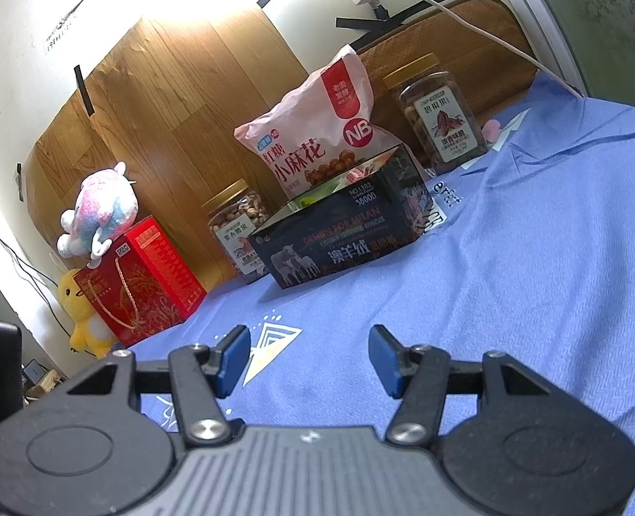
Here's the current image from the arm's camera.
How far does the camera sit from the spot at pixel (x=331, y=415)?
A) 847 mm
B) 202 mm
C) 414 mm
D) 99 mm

B

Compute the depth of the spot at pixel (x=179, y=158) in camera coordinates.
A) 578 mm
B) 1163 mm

A

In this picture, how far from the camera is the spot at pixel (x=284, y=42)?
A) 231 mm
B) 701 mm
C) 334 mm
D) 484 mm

D

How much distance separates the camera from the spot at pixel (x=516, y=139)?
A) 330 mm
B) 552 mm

A

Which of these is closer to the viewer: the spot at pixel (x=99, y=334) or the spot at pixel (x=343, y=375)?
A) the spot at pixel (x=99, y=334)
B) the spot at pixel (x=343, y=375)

B

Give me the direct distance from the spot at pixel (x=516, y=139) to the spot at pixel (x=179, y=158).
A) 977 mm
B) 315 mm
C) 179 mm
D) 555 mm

D

